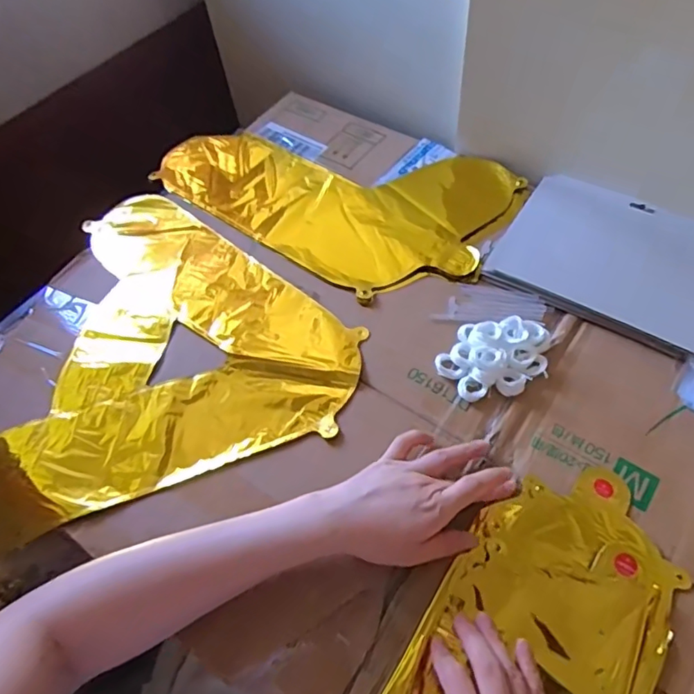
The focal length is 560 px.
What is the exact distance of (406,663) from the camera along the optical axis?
0.392 metres

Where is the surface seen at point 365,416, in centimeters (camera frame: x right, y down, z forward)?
(1.6, 6.2, 49.3)

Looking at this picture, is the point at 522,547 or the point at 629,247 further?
the point at 629,247

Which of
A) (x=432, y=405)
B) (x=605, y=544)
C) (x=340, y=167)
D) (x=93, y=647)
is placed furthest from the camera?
(x=340, y=167)

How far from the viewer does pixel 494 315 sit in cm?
53.9

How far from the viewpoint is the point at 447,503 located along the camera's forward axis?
0.410m

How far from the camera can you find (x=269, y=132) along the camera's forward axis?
73.4 centimetres

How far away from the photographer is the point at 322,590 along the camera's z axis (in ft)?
1.391

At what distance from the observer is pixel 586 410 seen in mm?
487

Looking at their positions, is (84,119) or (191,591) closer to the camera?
(191,591)

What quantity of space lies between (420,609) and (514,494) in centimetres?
11.6

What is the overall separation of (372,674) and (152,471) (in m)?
0.244

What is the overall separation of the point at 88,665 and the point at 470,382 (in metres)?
0.353

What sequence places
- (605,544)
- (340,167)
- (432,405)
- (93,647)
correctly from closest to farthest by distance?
(93,647) < (605,544) < (432,405) < (340,167)

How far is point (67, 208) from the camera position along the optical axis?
42.94 inches

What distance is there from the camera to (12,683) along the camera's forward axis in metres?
0.318

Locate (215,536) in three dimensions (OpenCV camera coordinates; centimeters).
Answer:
(-9.1, 13.1, 38.5)

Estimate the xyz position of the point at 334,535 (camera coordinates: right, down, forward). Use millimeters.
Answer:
(-9, 135, 398)

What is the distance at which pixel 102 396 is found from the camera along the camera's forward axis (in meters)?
0.524

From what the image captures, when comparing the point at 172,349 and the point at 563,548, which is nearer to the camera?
the point at 563,548

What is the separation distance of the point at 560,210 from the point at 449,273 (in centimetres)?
14.7

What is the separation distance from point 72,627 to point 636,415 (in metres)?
0.457

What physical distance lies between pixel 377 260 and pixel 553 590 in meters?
0.347
